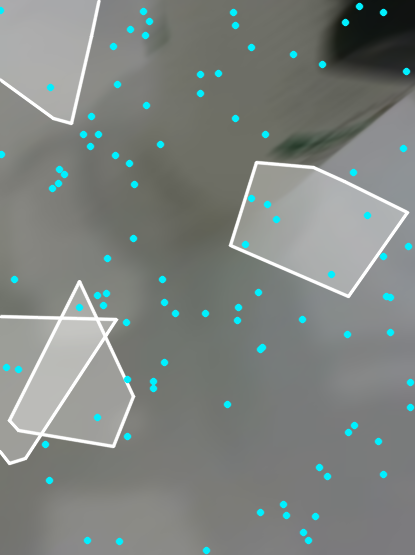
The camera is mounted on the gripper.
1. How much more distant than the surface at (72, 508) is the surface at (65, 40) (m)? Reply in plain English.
About 0.035 m.
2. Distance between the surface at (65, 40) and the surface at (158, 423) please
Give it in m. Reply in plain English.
That's roughly 0.158 m.
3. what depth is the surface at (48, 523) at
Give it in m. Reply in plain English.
0.227 m or so.
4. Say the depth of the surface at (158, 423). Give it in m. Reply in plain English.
Its depth is about 0.242 m.
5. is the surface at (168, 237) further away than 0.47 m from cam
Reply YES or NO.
NO
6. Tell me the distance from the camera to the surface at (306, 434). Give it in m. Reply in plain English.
Somewhere near 0.254 m.
